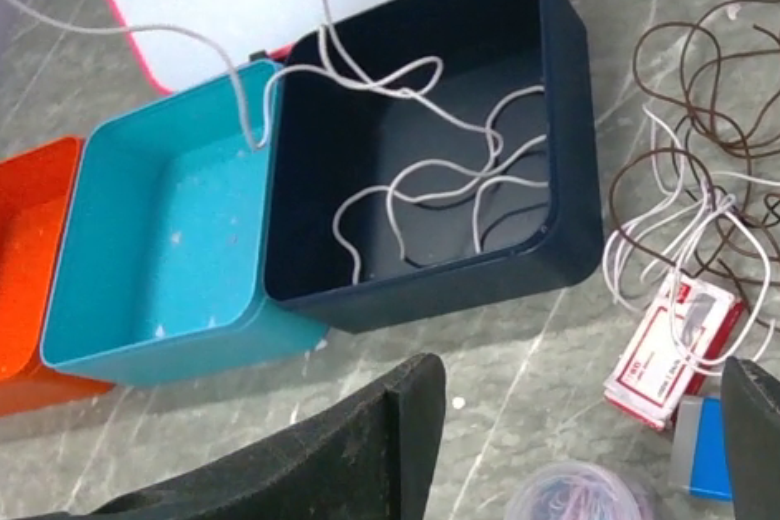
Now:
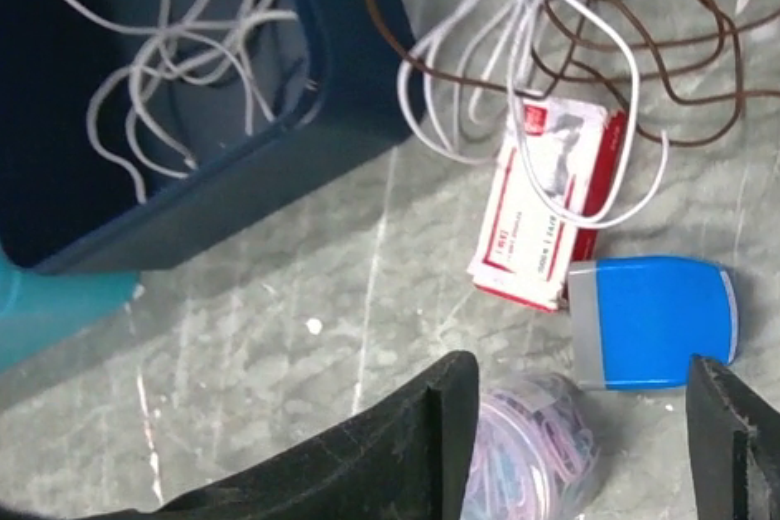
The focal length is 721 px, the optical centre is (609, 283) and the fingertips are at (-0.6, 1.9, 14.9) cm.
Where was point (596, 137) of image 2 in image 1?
[723, 312]
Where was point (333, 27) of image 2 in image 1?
[564, 196]
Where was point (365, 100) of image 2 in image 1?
[567, 249]
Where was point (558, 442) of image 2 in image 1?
out of view
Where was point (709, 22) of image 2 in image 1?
out of view
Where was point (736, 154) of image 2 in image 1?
out of view
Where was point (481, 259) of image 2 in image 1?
[615, 378]
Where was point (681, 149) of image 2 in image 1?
out of view
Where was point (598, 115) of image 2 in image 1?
[727, 298]
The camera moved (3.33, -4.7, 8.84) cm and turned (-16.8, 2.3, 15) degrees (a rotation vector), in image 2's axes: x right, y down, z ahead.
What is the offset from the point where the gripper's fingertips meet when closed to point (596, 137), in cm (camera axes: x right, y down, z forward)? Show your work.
Match in image 1: (723, 312)
Lens distortion: small
Without the rotation = (723, 312) rotated by (16.8, -2.3, -15) degrees = (673, 71)
Disparity in x = 673 − 596 = 77 px
Pixels from centre = 673 − 609 = 64 px
Depth = (focal length × move right − pixels from centre × move ahead) ÷ disparity = (721 × 3.33 − 64 × 8.84) ÷ 77 = (2400.93 − 565.76) ÷ 77 = 1835.17 ÷ 77 = 23.8 cm
Right of the camera = (x − centre x) × depth ÷ focal length = (596 − 609) × 23.8 ÷ 721 = -0.4 cm
Down from the camera = (y − centre y) × depth ÷ focal length = (137 − 283) × 23.8 ÷ 721 = -4.8 cm
From the fingertips = (right, down, depth) − fingertips = (-0.4, -4.8, 23.8) − (-0.6, 1.9, 14.9) = (0.2, -6.7, 8.9) cm
Would the fingertips close on that exact spot? no
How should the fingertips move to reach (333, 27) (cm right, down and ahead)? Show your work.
Match in image 1: (564, 196)
Lens distortion: small
Without the rotation = (564, 196) rotated by (16.8, -2.3, -15) degrees = (478, -11)
Disparity in x = 478 − 333 = 145 px
Pixels from centre = 478 − 609 = -131 px
Depth = (focal length × move right − pixels from centre × move ahead) ÷ disparity = (721 × 3.33 − (-131) × 8.84) ÷ 145 = (2400.93 − (-1158.04)) ÷ 145 = 3558.97 ÷ 145 = 24.5 cm
Right of the camera = (x − centre x) × depth ÷ focal length = (333 − 609) × 24.5 ÷ 721 = -9.4 cm
Down from the camera = (y − centre y) × depth ÷ focal length = (27 − 283) × 24.5 ÷ 721 = -8.7 cm
From the fingertips = (right, down, depth) − fingertips = (-9.4, -8.7, 24.5) − (-0.6, 1.9, 14.9) = (-8.8, -10.6, 9.6) cm
Would the fingertips close on that exact spot? no
